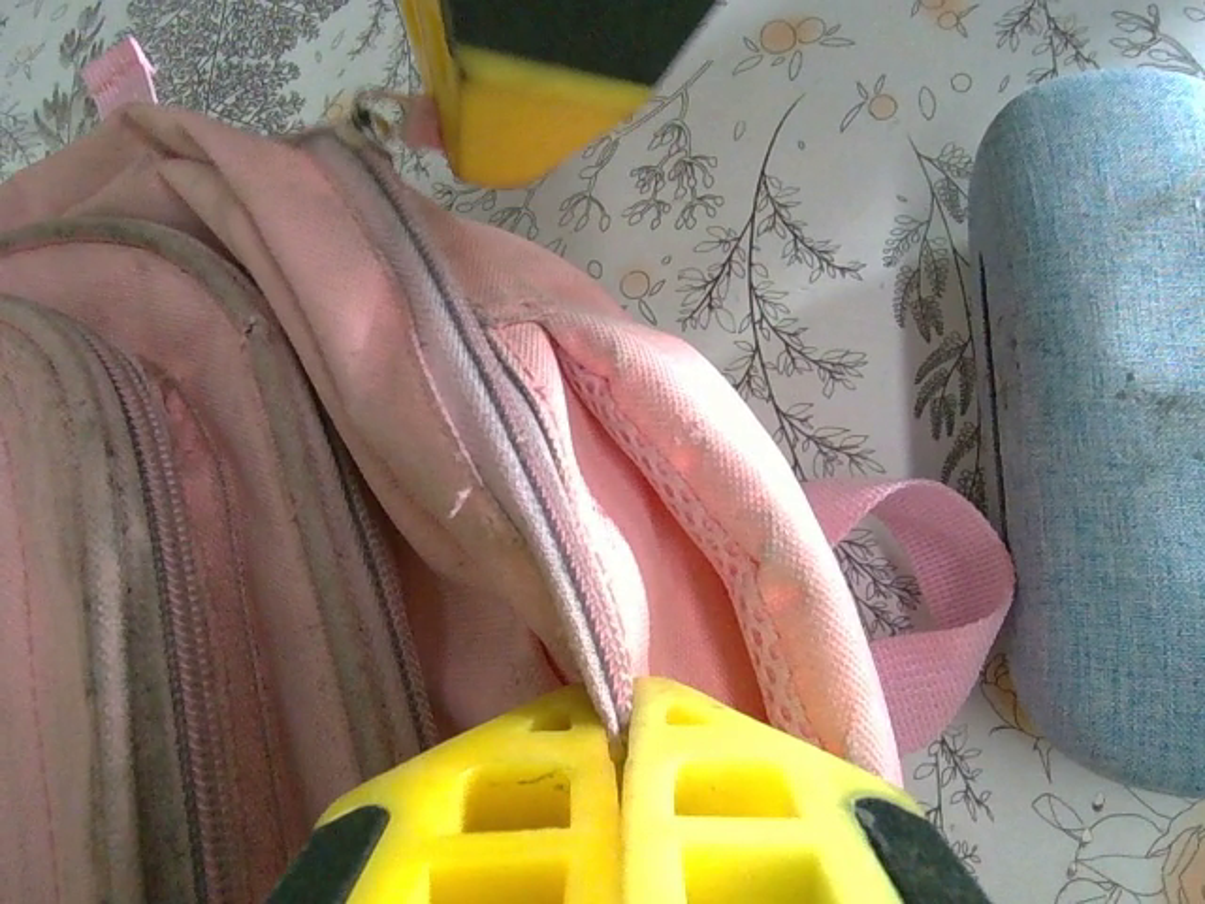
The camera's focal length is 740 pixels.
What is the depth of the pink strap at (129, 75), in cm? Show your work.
Real size ~ 2.7 cm
Endpoints: (90, 95), (151, 65)
Size in the image = sqrt((151 - 90)**2 + (95 - 65)**2) = 68 px
Depth = focal length * real size / size in the image = 740 * 2.7 / 68 = 29.4 cm
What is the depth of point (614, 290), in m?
0.22
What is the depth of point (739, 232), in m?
0.21
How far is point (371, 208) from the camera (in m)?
0.11
